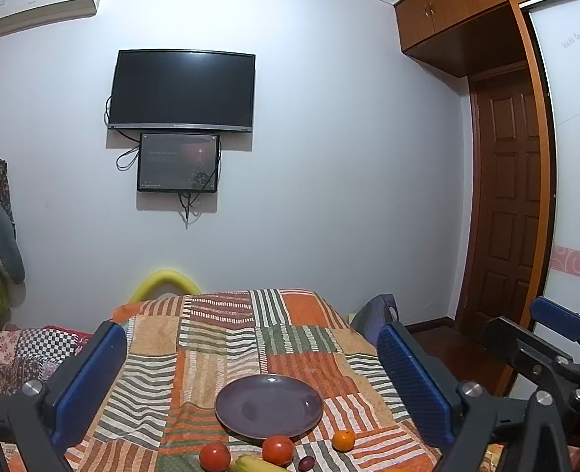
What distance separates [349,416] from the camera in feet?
1.520

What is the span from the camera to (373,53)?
66.28 inches

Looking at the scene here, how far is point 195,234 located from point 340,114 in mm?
1071

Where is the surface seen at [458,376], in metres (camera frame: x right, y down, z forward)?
(1.089, 0.862, 1.532)

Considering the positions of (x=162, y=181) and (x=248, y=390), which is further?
(x=162, y=181)

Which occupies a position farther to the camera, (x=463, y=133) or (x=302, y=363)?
(x=463, y=133)

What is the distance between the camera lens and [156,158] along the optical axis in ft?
4.240

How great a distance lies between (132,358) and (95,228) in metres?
1.014

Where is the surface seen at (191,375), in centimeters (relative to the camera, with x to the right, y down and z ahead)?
(-20.4, 30.0, 57.0)

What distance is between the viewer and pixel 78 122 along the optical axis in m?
1.190

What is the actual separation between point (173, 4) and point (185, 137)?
2.853 ft

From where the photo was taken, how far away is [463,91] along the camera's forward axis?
1.954m

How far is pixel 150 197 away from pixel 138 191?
93 mm

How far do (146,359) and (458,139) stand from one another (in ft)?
7.964

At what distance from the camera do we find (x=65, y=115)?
1155 millimetres

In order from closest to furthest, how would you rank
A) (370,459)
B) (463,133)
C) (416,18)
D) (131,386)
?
1. (370,459)
2. (131,386)
3. (416,18)
4. (463,133)

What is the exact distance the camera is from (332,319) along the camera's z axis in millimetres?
891

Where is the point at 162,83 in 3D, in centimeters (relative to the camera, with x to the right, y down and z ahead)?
(-60.6, -76.1, 124.8)

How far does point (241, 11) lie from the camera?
1.376m

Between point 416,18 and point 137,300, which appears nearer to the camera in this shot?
point 137,300

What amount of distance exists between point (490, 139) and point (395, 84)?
84.4cm

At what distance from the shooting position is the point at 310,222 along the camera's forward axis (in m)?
1.684

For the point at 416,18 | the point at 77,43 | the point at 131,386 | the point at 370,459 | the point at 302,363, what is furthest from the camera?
the point at 416,18
